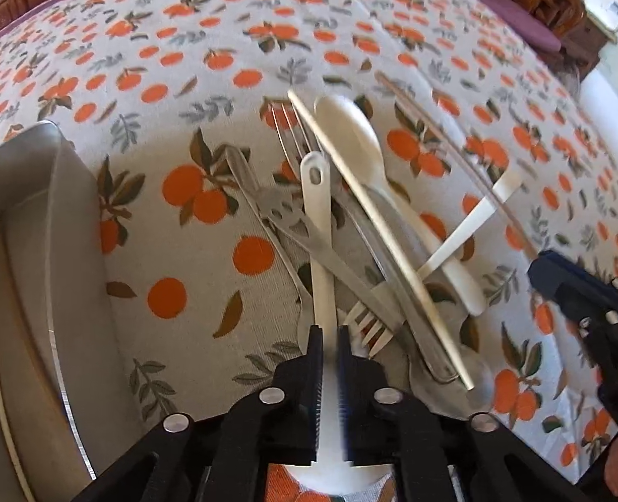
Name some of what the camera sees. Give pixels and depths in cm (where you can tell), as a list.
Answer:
- metal organizer tray (55, 268)
- white fork (372, 326): 14.7 cm
- white ladle spoon (319, 218): 16.0 cm

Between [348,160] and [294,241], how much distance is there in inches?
2.25

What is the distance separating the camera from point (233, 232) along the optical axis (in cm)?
15.7

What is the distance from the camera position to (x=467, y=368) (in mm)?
140

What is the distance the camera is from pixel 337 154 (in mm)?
160

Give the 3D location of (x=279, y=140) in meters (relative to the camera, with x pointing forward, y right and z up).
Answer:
(0.181, -0.019, 0.067)

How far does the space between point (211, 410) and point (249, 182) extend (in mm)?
120

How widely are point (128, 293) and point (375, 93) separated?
0.210m

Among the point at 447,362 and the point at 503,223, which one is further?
the point at 503,223

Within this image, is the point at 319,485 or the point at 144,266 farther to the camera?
the point at 144,266

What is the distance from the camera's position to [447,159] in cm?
19.4

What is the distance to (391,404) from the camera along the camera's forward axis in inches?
2.88

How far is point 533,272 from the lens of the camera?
0.396 ft

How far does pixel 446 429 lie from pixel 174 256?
14.1 cm

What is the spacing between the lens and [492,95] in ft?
0.776

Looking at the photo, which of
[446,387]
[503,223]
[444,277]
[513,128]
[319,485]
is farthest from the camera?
[513,128]

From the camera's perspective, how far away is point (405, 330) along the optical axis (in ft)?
0.485

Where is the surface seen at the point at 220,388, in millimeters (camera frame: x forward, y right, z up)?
(130, -42, -63)
